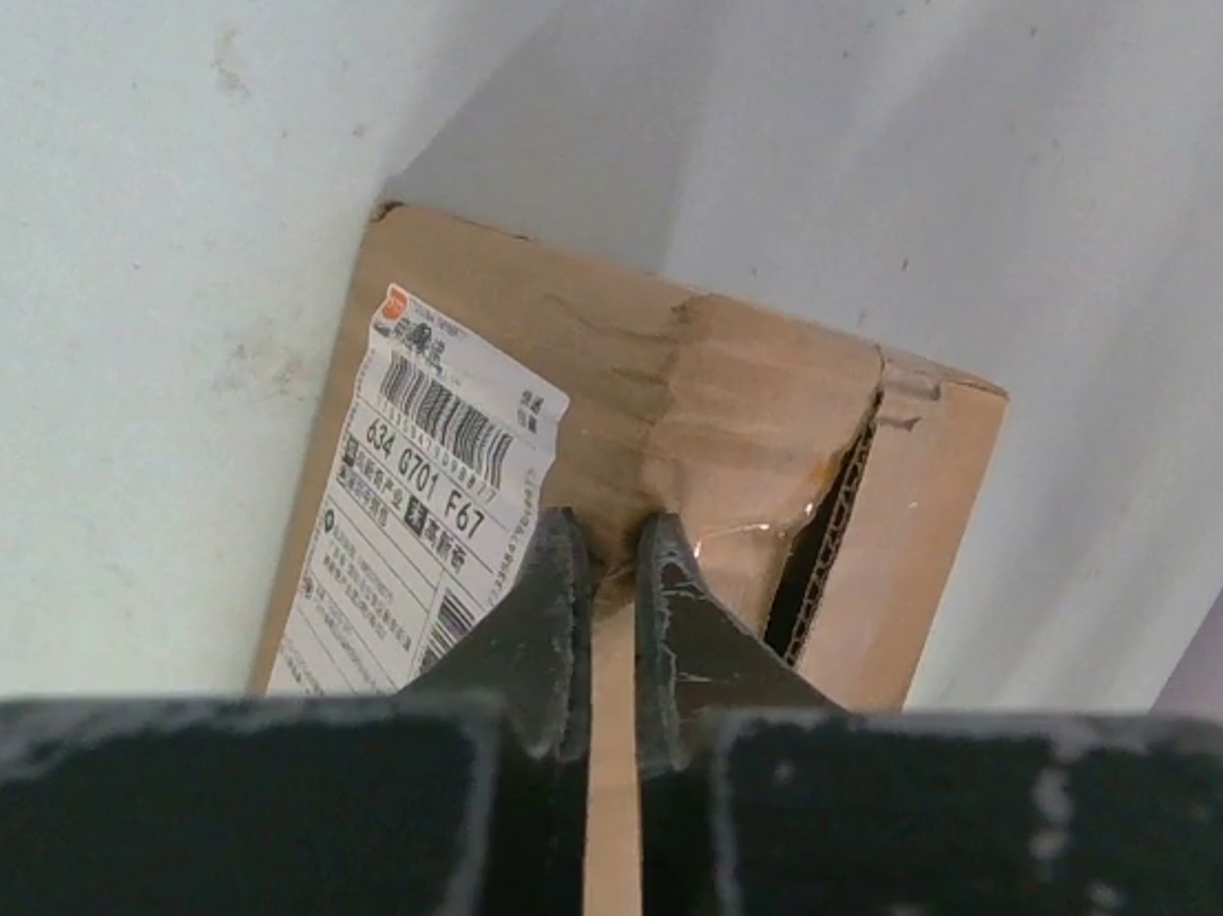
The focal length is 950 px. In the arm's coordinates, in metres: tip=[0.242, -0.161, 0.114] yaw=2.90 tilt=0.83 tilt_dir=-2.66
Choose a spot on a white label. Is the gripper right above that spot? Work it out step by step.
White label: at (452, 414)
Spot straight below the gripper: (348, 376)
Gap right in the picture ≈ -0.006 m, after correcting for the viewing angle (in raw pixels, the point is right of the landing spot)
Gap up in the picture ≈ 0.010 m, after correcting for the viewing angle (in raw pixels, the point is below the landing spot)
Picture right, in the arm's axes = (cos(yaw), sin(yaw)) = (cos(2.90), sin(2.90)) = (-0.971, 0.239)
Picture up, in the arm's axes = (-sin(yaw), cos(yaw)) = (-0.239, -0.971)
Move = gap right · picture right + gap up · picture up = -0.006 · (-0.971, 0.239) + 0.010 · (-0.239, -0.971) = (0.003, -0.011) m
Target = tip + move = (0.242, -0.161) + (0.003, -0.011) = (0.245, -0.172) m
Length of the move = √(0.003² + (-0.011)²) = 0.011 m
Lined up (within 0.02 m)? 0.011 < 0.02, so yes
